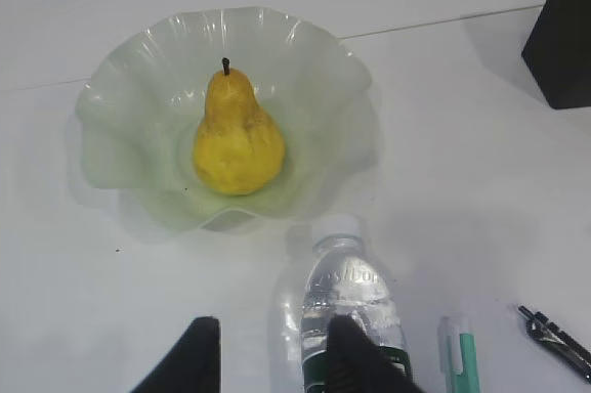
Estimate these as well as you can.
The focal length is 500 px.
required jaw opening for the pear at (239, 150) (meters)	0.06
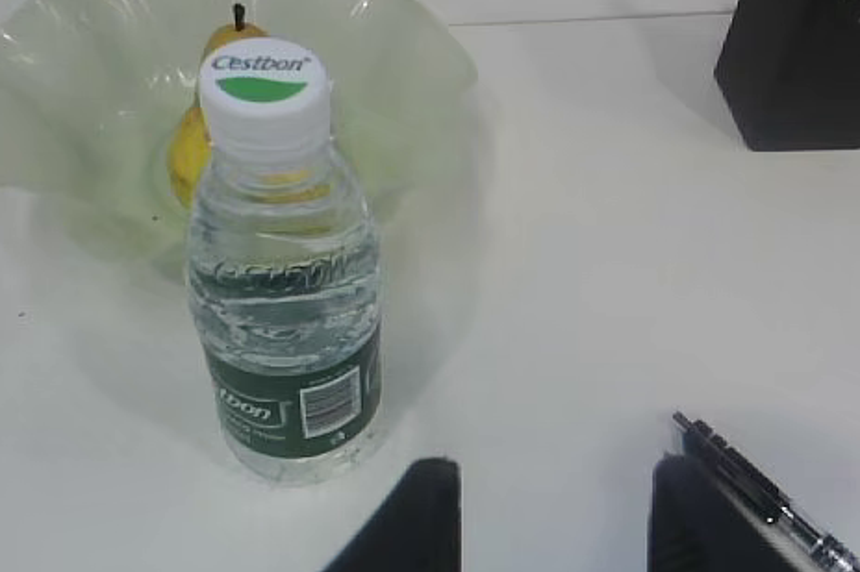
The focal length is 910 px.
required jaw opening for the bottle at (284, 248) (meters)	0.05
